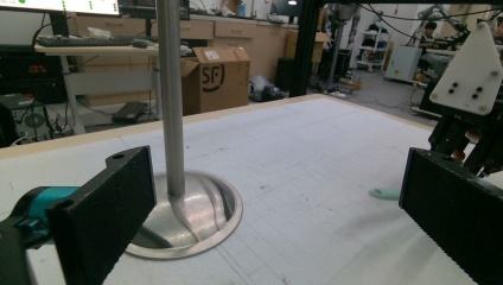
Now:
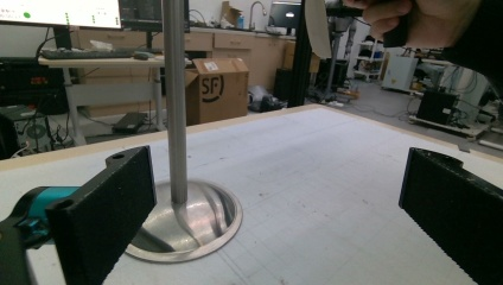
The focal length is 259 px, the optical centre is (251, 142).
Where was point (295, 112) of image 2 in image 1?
[298, 101]
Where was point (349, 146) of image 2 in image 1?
[353, 137]
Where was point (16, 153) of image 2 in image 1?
[14, 142]
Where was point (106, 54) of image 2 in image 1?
[104, 41]
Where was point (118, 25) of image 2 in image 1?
[116, 12]
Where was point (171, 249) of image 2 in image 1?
[167, 245]
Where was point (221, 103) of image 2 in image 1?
[221, 93]
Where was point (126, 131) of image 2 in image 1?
[125, 120]
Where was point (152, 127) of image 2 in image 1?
[152, 117]
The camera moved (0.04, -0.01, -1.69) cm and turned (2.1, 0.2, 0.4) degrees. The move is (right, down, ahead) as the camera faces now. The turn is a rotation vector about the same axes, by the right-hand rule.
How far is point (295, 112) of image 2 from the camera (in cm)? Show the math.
In image 1: (298, 101)
Lens distortion: small
Corrected for the turn = (298, 101) rotated by (-2.1, -0.2, -0.4) degrees = (297, 110)
Disparity in x = 297 - 295 = 2 px, too small to triangulate
Depth: about 78.0 cm
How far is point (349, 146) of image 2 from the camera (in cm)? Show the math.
In image 1: (353, 137)
Lens distortion: small
Corrected for the turn = (353, 137) rotated by (-2.1, -0.2, -0.4) degrees = (352, 146)
Disparity in x = 352 - 349 = 3 px, too small to triangulate
Depth: about 55.6 cm
